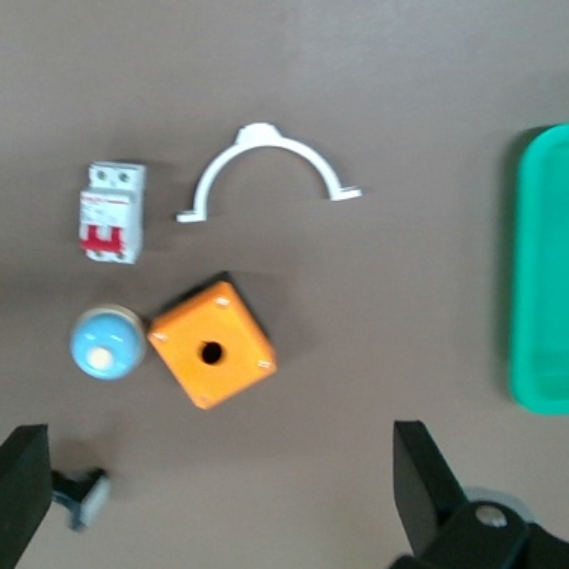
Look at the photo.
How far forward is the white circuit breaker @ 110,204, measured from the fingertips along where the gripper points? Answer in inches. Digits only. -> 11.2
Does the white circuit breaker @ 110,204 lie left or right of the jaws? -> left
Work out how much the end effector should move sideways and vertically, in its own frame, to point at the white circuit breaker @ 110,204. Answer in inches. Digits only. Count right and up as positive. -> [-3.9, 1.6]
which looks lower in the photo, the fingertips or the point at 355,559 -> the point at 355,559
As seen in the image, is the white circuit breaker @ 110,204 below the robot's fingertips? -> no
